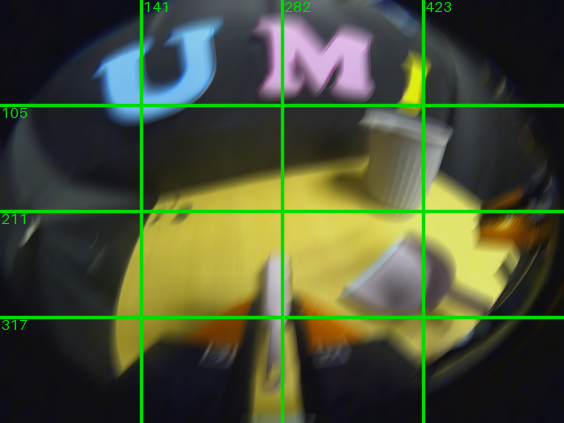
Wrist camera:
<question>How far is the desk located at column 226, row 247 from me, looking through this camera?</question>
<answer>38.8cm.</answer>
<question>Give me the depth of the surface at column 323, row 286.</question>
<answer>29.3cm.</answer>
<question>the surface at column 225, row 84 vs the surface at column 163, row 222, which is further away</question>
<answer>The surface at column 163, row 222.</answer>
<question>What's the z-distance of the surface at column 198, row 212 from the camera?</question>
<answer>49.8cm.</answer>
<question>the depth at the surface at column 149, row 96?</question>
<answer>27.9cm.</answer>
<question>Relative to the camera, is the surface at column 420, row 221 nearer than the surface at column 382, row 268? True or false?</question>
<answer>False.</answer>
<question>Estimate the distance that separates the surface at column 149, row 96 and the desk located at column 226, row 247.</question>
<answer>46.1cm.</answer>
